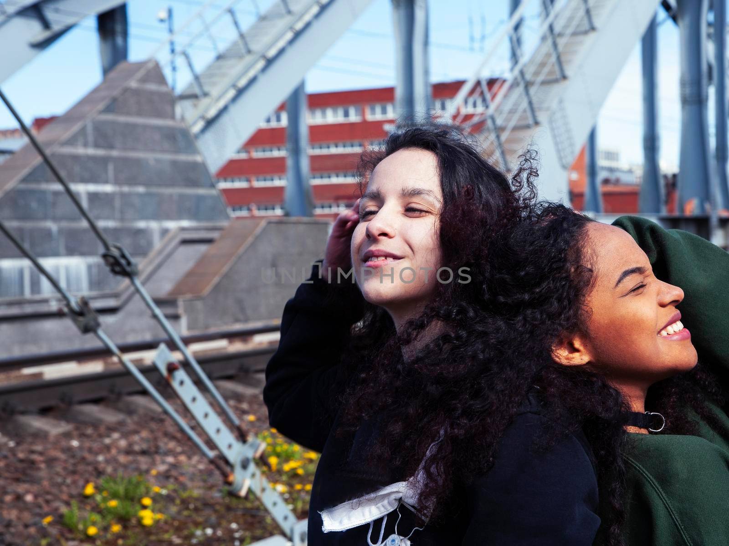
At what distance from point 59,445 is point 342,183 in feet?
180

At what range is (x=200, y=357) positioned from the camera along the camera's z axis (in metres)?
6.99

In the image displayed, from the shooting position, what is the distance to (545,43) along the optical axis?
11.4m

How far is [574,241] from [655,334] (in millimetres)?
226

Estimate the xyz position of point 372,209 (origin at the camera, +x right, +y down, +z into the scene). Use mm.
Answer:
(16, -129, 1517)

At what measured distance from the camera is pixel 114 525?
375 centimetres

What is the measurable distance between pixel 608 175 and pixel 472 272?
5328cm

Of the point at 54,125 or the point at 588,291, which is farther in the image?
the point at 54,125

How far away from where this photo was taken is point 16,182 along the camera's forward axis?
27.5 ft

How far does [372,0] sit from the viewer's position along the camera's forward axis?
1329 centimetres

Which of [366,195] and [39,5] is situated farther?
[39,5]

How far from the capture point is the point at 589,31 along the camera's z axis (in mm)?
11484

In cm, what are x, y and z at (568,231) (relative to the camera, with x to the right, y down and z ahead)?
(38, -8, 138)

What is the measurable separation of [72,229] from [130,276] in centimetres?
655

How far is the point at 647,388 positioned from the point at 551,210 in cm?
41

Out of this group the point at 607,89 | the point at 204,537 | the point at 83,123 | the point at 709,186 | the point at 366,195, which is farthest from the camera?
the point at 709,186

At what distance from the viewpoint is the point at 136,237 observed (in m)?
9.52

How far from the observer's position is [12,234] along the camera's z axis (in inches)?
105

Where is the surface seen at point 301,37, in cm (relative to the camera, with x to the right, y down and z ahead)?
(-106, -398, 1251)

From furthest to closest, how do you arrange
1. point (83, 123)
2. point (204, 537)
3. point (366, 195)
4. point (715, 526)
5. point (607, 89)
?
point (607, 89), point (83, 123), point (204, 537), point (366, 195), point (715, 526)

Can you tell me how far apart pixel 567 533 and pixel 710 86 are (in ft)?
86.0

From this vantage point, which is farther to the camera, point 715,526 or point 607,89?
point 607,89

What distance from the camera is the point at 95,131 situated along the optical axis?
359 inches
